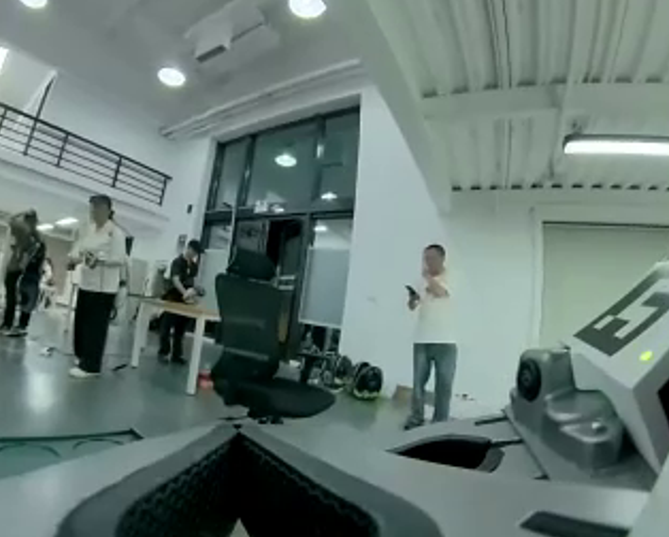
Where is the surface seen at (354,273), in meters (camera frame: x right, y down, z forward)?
(0.282, 0.074, 4.576)

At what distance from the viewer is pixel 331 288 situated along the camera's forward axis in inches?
202.37

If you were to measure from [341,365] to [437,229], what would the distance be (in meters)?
2.103

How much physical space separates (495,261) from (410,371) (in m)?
1.671

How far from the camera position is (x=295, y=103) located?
5496mm

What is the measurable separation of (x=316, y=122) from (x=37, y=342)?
5.721 metres

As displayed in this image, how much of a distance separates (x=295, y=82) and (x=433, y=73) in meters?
3.840

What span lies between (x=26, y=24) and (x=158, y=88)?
3.062m

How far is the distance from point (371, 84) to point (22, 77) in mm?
7507

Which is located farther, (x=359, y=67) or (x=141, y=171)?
(x=141, y=171)

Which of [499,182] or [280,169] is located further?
[280,169]

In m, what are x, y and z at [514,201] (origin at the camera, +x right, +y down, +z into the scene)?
(2.236, -0.799, 3.956)

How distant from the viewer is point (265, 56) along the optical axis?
5.328 metres

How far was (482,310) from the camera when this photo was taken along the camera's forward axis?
3906 mm

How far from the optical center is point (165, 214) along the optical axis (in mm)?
6332

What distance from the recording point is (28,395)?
1372mm

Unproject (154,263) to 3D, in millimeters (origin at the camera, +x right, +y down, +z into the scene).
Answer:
(-3865, -123, 6237)

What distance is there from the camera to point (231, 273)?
177.1 cm

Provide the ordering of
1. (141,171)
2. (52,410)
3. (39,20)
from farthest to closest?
(141,171), (39,20), (52,410)

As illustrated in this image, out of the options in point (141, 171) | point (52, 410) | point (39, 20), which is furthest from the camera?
point (141, 171)

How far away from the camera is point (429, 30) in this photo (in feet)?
5.940

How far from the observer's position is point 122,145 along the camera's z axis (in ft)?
18.670

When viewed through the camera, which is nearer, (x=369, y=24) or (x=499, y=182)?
(x=369, y=24)
